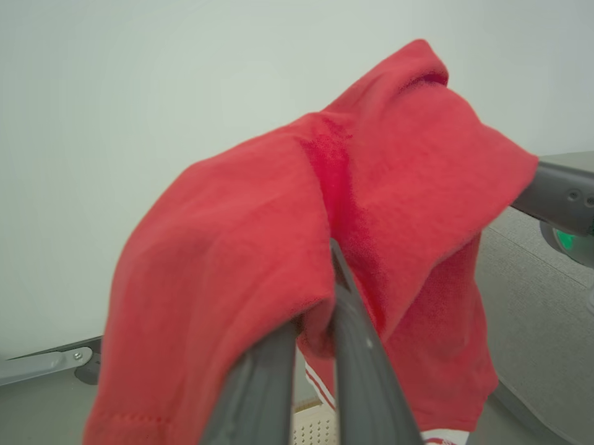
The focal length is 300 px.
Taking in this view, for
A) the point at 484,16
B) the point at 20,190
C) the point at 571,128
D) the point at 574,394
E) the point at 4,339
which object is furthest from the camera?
the point at 571,128

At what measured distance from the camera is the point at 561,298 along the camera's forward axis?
1.226ft

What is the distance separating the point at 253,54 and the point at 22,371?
26.30 inches

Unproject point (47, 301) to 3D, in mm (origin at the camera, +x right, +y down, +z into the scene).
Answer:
(-447, 141, 526)

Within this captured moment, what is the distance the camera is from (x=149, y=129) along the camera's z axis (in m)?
0.473

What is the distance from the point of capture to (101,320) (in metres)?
0.581

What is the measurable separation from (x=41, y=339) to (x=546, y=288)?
86.1cm

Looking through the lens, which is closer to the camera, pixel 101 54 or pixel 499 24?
pixel 101 54

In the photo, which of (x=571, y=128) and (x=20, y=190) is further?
(x=571, y=128)

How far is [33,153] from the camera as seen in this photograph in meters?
0.428

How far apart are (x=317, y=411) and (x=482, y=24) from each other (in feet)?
2.594

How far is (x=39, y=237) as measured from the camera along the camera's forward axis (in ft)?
1.566

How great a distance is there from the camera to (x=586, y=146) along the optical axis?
978 mm

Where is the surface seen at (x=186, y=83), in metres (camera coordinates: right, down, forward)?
(-0.168, -0.213, 0.465)

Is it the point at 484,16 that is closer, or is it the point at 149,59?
the point at 149,59

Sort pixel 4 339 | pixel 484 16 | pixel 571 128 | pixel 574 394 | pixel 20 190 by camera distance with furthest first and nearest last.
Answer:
pixel 571 128 > pixel 484 16 > pixel 4 339 > pixel 20 190 > pixel 574 394

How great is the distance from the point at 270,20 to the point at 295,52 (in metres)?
0.059

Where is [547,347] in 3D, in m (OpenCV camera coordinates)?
(0.352, 0.175, 0.382)

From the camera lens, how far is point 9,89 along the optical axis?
1.272ft

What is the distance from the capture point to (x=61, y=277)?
0.518 m

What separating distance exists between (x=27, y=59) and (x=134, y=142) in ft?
0.512

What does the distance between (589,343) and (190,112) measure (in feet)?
2.145

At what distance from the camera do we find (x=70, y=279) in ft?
1.722
